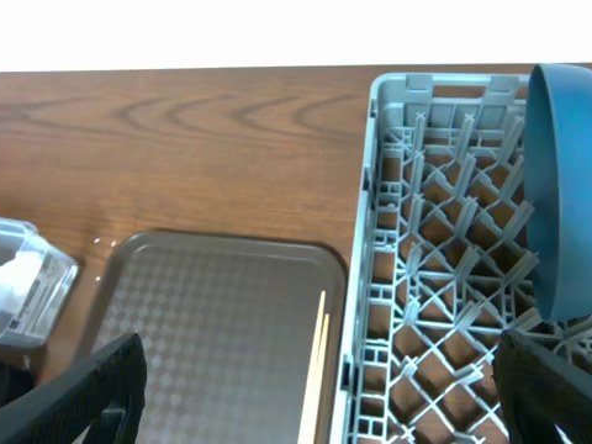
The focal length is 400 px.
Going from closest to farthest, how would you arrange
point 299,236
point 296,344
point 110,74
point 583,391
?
point 583,391
point 296,344
point 299,236
point 110,74

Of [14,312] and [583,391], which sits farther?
[14,312]

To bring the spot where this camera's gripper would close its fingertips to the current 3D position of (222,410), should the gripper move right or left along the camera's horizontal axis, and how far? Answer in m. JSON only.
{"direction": "left", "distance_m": 0.082}

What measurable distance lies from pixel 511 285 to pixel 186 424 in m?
0.370

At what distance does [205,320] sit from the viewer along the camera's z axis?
472 mm

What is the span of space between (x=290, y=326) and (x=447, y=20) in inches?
17.69

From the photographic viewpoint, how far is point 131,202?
1.876 ft

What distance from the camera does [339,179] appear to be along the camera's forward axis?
52.9cm

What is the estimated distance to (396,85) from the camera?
0.469m

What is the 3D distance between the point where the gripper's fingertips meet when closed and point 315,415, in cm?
34.4

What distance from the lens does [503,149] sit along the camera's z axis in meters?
0.478

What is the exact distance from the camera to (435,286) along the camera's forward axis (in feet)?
1.416

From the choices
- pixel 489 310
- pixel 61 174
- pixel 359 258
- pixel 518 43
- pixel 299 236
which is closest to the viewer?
pixel 359 258

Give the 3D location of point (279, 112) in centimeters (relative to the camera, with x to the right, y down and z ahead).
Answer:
(-2.4, -16.3, 60.0)

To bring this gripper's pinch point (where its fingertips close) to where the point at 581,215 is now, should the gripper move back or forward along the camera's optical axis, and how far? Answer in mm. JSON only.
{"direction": "forward", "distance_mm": 122}

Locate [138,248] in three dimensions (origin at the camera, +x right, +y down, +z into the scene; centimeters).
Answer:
(-20.2, 3.4, 53.1)

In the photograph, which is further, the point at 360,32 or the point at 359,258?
the point at 360,32

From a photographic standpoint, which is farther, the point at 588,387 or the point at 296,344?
the point at 296,344

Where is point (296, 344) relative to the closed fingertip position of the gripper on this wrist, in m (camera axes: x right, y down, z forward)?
(-0.005, 0.099, 0.344)

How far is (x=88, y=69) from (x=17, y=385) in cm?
52.0

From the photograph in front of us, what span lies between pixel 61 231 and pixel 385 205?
17.38 inches

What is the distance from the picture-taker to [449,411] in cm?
38.0

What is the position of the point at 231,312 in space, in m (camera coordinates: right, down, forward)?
(-0.074, 0.105, 0.471)

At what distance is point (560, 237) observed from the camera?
0.222 meters

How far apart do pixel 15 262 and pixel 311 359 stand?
1.304 ft

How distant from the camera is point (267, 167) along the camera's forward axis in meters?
0.559

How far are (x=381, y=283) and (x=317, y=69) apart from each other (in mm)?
363
